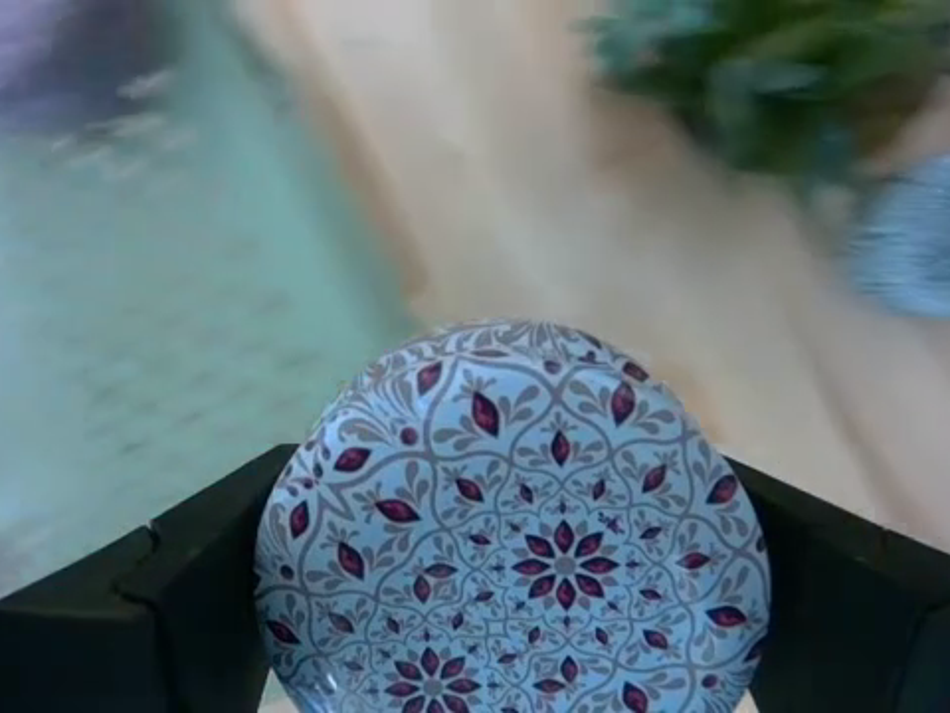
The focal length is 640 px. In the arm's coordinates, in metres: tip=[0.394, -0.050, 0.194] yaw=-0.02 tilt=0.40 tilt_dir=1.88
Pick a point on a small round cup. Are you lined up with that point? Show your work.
Small round cup: pixel (515, 525)
Where the gripper would land: (496, 475)
Offset right in the image ≈ 0.004 m
Offset up in the image ≈ -0.001 m
Image right, in the arm's axes = (cos(yaw), sin(yaw)) = (cos(-0.02), sin(-0.02)) = (1.000, -0.020)
Image up, in the arm's axes = (-sin(yaw), cos(yaw)) = (0.020, 1.000)
Move = offset right · image right + offset up · image up = 0.004 · (1.000, -0.020) + (-0.001) · (0.020, 1.000) = (0.004, -0.001) m
Goal = tip + move = (0.394, -0.050) + (0.004, -0.001) = (0.398, -0.051) m
Length of the move = √(0.004² + (-0.001)²) = 0.004 m
Lined up (within 0.02 m)? 0.004 < 0.02, so yes
